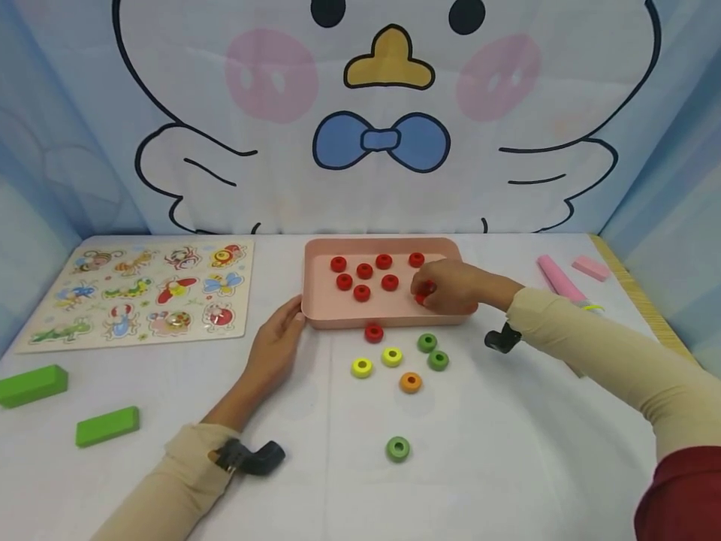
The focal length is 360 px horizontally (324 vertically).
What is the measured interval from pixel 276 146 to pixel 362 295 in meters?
0.281

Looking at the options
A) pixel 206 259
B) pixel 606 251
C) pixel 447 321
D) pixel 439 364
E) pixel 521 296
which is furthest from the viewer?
pixel 606 251

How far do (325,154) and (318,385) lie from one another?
381 mm

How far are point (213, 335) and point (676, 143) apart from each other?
0.787 metres

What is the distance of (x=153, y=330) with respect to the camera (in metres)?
0.538

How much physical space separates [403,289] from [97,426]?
0.454 meters

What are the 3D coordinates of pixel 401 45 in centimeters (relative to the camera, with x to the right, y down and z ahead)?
(5.4, -32.7, 48.1)

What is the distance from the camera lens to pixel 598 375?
0.359 meters

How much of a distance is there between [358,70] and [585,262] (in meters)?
0.537

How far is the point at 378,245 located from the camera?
663 mm

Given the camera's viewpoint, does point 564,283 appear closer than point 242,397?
No

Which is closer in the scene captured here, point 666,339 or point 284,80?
point 284,80

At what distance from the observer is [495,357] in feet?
1.741

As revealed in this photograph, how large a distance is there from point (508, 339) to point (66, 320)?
623 mm

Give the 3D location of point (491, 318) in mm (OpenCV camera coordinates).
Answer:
(217, 87, 596)

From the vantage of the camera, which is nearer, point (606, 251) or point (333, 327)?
point (333, 327)

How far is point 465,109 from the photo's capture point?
52.0 centimetres

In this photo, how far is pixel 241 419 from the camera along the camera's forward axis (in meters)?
0.429

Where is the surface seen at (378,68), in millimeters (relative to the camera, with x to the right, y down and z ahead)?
(24, -300, 493)

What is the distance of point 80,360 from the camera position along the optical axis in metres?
0.503

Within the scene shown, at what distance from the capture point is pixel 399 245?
2.161 ft

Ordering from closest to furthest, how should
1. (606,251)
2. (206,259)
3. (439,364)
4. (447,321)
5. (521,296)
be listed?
(521,296) → (439,364) → (447,321) → (206,259) → (606,251)

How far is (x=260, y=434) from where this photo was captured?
44.7 centimetres
